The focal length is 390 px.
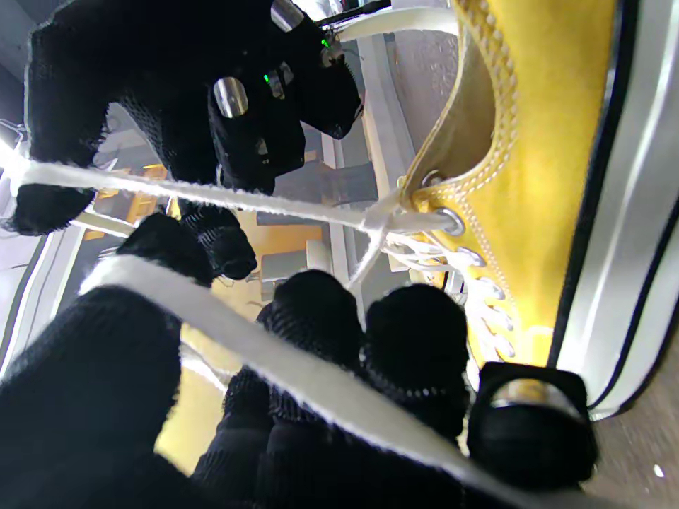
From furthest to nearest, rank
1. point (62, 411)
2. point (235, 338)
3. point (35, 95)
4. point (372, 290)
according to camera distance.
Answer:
1. point (372, 290)
2. point (35, 95)
3. point (235, 338)
4. point (62, 411)

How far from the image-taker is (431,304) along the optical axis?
10.0 cm

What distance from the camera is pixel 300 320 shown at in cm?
9.9

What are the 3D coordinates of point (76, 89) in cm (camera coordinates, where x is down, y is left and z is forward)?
(-5.9, 9.4, 13.6)

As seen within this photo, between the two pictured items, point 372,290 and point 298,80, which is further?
point 372,290

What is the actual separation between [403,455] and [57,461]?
67 millimetres

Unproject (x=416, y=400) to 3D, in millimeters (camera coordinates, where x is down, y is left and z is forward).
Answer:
(33, -17, 87)

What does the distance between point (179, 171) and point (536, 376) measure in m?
0.152

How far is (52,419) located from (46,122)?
0.386ft

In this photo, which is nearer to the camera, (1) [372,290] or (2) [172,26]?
(2) [172,26]

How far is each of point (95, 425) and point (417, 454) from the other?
0.065 metres

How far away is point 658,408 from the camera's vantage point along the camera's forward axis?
0.131 m

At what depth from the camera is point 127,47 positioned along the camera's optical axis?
0.453 ft

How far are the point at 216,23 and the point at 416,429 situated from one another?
0.501 feet

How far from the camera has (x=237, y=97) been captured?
0.478 feet

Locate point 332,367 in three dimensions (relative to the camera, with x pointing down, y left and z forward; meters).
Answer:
(0.027, 0.002, 0.092)

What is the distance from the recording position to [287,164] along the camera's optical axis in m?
0.170

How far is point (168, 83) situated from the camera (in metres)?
0.144

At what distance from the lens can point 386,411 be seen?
0.284ft

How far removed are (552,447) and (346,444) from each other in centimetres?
4.3

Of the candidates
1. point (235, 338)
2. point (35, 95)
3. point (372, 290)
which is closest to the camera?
point (235, 338)

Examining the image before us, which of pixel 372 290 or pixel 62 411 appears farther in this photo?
pixel 372 290

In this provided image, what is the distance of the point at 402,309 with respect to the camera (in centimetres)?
9.8
